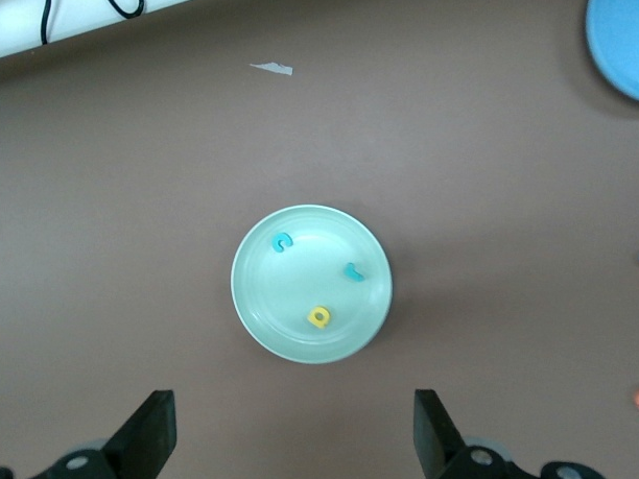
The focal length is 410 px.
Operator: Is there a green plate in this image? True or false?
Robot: True
